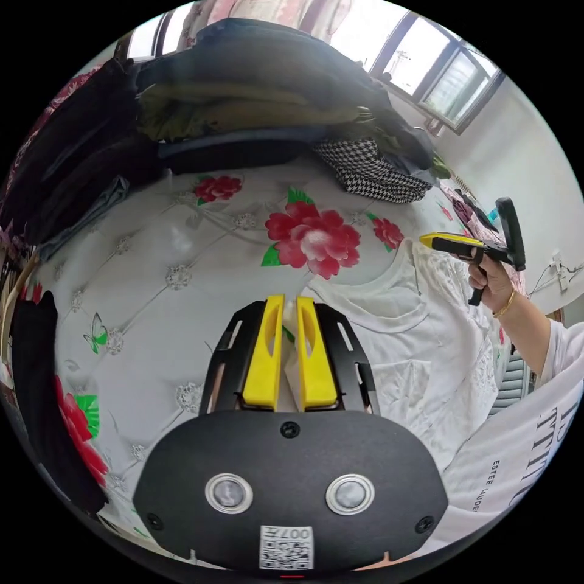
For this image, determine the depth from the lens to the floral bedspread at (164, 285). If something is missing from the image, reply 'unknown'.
~16.2 centimetres.
